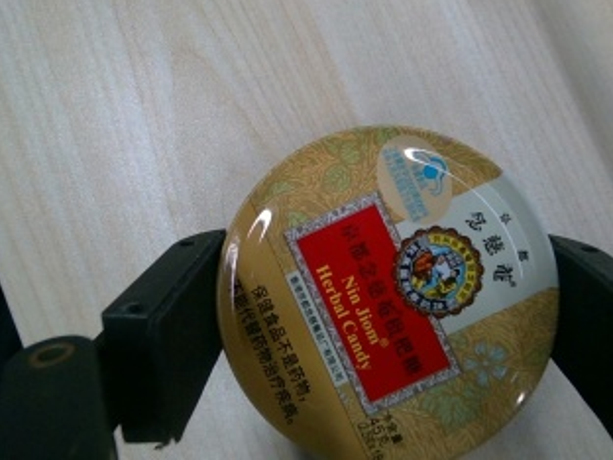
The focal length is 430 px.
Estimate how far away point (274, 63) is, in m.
0.115
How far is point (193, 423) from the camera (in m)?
0.110
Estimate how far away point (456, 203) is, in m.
0.074
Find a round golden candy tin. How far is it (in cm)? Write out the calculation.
Position in the image: (388, 276)
Edges: (219, 292), (557, 292)
Apparent size = 557 - 219 = 338 px
Real size ≈ 5.9 cm
Depth = focal length * real size / apparent size = 430 * 5.9 / 338 = 7.5 cm
